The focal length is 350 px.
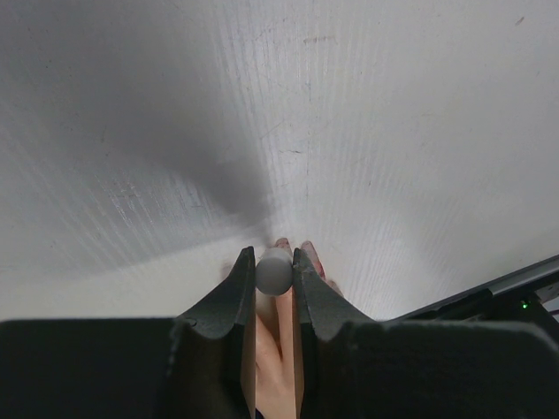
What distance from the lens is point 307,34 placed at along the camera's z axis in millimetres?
106

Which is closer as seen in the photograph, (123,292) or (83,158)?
(83,158)

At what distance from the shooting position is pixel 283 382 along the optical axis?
0.23m

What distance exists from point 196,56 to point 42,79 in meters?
0.04

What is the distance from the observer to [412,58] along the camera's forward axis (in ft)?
0.41

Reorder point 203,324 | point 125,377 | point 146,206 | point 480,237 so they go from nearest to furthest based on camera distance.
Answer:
point 125,377, point 203,324, point 146,206, point 480,237

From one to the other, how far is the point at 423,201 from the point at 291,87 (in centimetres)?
11.5

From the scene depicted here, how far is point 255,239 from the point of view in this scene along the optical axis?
0.17m

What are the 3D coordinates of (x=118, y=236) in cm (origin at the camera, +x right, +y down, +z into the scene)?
(-6.4, 1.1, 13.7)

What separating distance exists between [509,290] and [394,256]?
22.0 centimetres

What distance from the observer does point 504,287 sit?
0.36m

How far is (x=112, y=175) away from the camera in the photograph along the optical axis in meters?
0.12

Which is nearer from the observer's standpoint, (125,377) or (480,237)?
(125,377)

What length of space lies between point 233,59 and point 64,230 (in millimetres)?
86

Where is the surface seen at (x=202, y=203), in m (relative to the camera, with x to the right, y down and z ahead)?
(-0.031, -0.002, 0.140)

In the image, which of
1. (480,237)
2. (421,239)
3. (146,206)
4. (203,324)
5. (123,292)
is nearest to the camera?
(203,324)

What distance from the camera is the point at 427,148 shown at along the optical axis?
163 mm

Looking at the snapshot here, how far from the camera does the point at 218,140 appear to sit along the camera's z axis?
4.79 inches

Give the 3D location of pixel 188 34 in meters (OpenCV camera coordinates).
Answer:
(-0.025, -0.048, 0.094)

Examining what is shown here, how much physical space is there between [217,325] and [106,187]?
2.95 inches

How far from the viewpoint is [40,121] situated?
97 mm

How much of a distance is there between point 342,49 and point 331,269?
5.29 inches

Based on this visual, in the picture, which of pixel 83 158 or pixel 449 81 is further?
pixel 449 81
